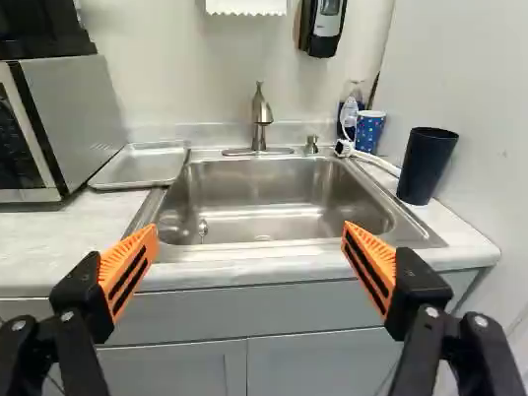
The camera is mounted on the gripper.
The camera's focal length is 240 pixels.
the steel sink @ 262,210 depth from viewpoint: 86 centimeters.
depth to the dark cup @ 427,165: 52 centimeters.
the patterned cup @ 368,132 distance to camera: 77 centimeters.
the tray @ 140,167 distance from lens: 73 centimeters.
